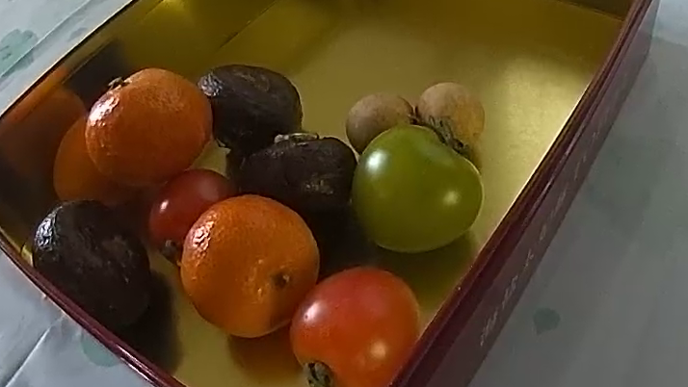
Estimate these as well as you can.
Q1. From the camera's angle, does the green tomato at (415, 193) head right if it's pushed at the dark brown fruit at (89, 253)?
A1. no

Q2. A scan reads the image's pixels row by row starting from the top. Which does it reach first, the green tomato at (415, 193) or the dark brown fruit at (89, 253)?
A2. the green tomato

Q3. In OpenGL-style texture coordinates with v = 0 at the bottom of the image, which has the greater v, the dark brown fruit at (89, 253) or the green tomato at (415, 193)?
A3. the green tomato

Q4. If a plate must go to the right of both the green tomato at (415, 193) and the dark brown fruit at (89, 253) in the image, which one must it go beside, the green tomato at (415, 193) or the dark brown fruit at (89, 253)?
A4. the green tomato

